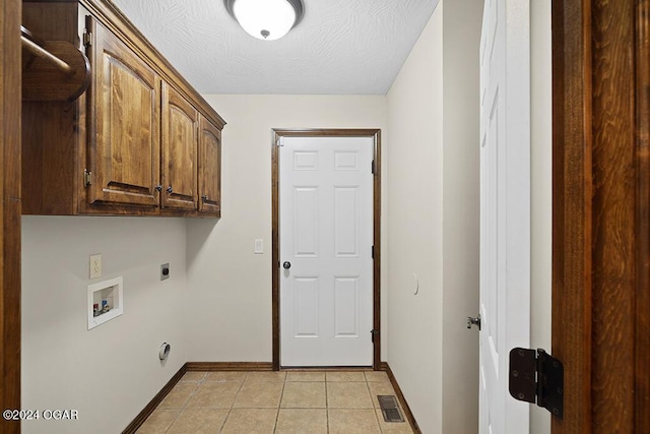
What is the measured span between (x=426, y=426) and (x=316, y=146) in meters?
2.22

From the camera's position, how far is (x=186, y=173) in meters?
2.14

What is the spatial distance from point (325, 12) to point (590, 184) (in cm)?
168

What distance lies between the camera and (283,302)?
2969mm

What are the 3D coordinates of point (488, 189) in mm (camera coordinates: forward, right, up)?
(1041, 516, 87)

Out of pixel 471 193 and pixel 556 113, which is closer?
pixel 556 113

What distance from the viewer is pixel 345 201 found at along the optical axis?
2967 mm

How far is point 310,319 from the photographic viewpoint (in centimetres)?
298

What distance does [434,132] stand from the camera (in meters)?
1.80

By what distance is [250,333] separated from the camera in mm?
2943

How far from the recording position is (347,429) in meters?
2.11

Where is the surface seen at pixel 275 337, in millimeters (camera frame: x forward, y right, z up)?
(2918, -437, -1073)

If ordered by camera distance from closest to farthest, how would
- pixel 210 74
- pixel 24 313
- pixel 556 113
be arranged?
pixel 556 113, pixel 24 313, pixel 210 74

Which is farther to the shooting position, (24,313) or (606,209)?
(24,313)

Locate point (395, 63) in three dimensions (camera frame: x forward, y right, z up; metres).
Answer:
(2.36, 0.51, 1.10)

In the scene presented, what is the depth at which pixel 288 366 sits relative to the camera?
2953mm

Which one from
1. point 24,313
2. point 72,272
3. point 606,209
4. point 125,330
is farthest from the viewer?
point 125,330

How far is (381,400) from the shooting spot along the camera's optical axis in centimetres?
243

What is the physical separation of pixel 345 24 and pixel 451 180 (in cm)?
106

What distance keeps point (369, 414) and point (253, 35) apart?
2.51 m

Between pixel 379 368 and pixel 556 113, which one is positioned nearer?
pixel 556 113

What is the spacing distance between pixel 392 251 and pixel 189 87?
1948mm

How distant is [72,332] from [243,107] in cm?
211
